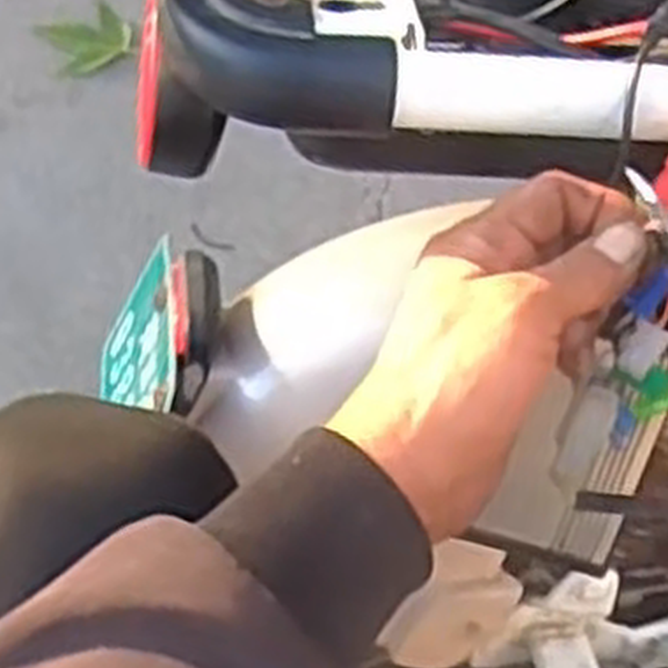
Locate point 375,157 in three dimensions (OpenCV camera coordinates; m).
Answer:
(0.016, -0.068, 0.497)

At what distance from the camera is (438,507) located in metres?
0.425

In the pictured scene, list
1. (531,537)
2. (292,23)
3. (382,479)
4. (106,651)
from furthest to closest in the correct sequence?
(531,537), (292,23), (382,479), (106,651)

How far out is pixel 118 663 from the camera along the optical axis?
36.8 cm

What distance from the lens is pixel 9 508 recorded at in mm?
414

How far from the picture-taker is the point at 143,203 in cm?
112.0

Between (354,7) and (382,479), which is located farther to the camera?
(354,7)

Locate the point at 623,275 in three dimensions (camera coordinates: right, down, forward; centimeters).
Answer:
(9.7, -2.0, 44.4)

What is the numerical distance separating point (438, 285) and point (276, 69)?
0.103 metres

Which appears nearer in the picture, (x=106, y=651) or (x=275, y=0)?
(x=106, y=651)

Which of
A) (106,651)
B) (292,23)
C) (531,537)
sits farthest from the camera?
(531,537)

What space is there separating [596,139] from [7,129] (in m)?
0.790

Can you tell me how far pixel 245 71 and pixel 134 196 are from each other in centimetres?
66.9

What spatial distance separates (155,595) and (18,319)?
2.354 ft

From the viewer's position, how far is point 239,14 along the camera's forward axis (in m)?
0.471

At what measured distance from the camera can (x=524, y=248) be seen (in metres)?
0.453

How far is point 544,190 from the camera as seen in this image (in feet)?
1.504

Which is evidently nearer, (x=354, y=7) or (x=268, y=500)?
(x=268, y=500)

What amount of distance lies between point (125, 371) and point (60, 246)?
0.440 meters

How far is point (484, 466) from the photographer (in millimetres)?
423

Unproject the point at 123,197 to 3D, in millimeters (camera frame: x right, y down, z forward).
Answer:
(-184, -119, 1122)

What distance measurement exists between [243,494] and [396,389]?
0.060 m

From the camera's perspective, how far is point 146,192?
1124 millimetres
